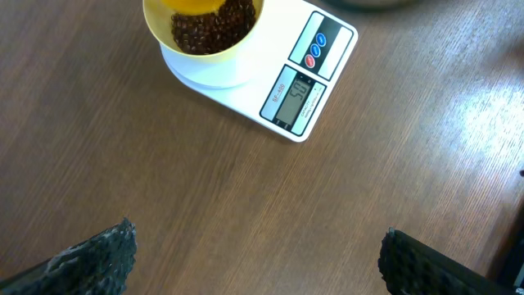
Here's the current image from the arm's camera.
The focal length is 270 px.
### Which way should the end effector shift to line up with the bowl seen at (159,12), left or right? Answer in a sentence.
The lateral correction needed for the bowl seen at (159,12) is to the left.

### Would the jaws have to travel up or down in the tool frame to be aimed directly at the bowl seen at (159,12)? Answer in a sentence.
In the gripper's own frame, the vertical direction toward the bowl seen at (159,12) is up.

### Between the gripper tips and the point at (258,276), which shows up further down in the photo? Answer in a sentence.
The point at (258,276) is further down in the photo.

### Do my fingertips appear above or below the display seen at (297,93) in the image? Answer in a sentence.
In the image, the fingertips are below the display seen at (297,93).

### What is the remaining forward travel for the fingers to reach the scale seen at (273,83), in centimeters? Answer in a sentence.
Along where the gripper points, the separation between its tips and the scale seen at (273,83) is 23.6 cm.

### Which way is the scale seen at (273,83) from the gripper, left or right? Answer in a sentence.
Compared with the jaws, the scale seen at (273,83) is off to the right.

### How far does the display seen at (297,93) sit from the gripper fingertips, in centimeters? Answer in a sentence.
The display seen at (297,93) sits 23.6 cm from the gripper's fingertips.

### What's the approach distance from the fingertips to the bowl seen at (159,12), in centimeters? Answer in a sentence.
Moving straight along its axis, the tool tip reaches the level of the bowl seen at (159,12) after 21.8 cm.

